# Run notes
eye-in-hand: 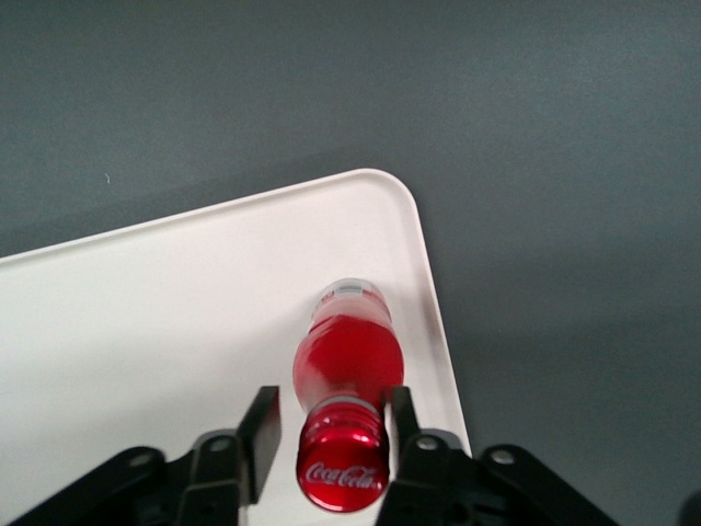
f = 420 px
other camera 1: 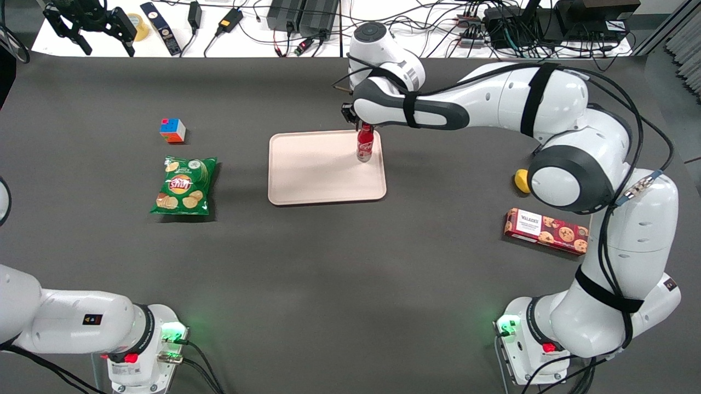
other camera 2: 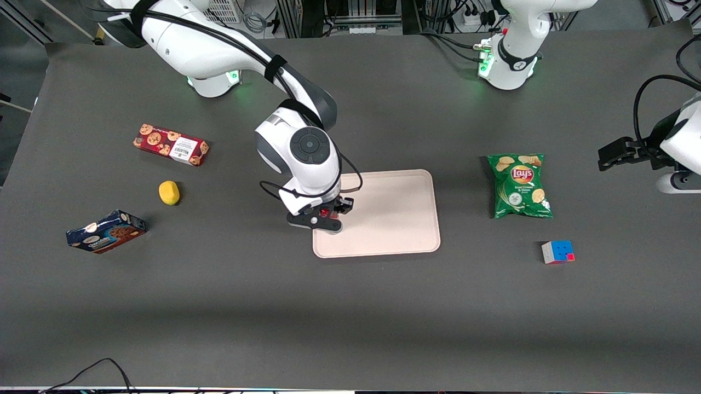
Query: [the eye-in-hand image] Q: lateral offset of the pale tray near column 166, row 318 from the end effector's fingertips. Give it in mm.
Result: left 127
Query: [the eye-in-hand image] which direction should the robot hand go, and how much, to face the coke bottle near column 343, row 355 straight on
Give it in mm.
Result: right 5 and up 16
